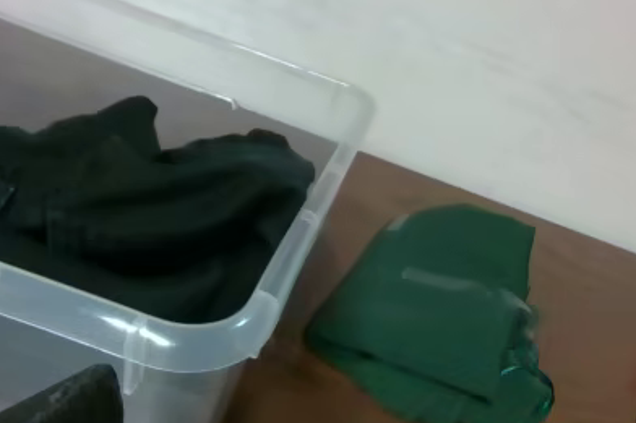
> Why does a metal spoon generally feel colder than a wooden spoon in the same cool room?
Metal conducts heat away from the hand more quickly than wood does.
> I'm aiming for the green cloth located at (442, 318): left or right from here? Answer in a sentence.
I'd say right.
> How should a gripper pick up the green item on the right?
It should pinch a raised fold firmly and lift slowly so that the item does not slip.
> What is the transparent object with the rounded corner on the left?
It is a clear, open-topped plastic container.
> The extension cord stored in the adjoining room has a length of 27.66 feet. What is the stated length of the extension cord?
27.66 feet
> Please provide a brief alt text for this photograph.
Folded cloth beside a plastic bin
